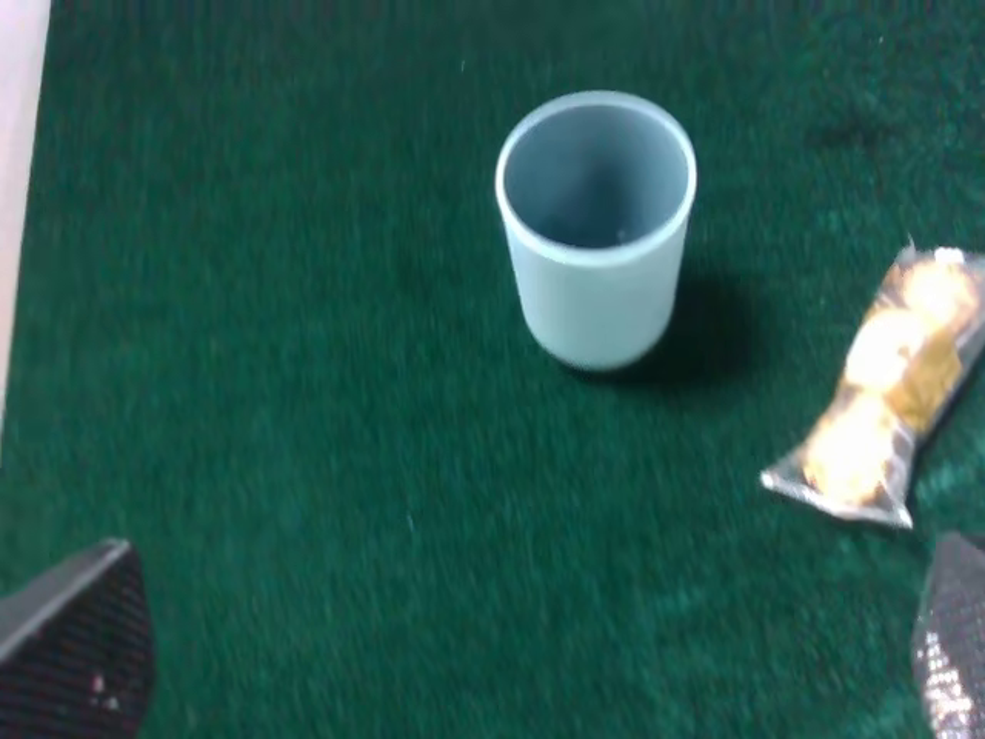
Q: Which thirds line would the snack packet at (918, 342) have to cross the centre of the frame to reach: left or right?
A: left
Q: Trimming the image upward from its lower edge, which of the snack packet at (918, 342) or the cup is the first to be trimmed off?
A: the snack packet
Q: Reading the picture as a north-up map, is the cup further south than the snack packet at (918, 342)?
A: no
Q: Along the image's horizontal, which way should someone push the cup to move it toward the snack packet at (918, 342), right or left?
A: right
